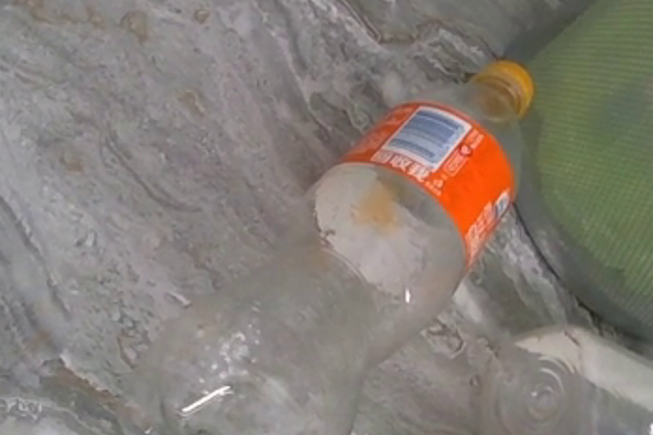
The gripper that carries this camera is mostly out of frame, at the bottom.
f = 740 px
> Along the gripper's pointing direction, would the bottle near column 248, row 383 lie beyond a 0.2 m advance? Reply YES or NO.
NO
> Would a move to the left bring the gripper in line with the bottle near column 248, row 383? Reply YES or NO.
YES
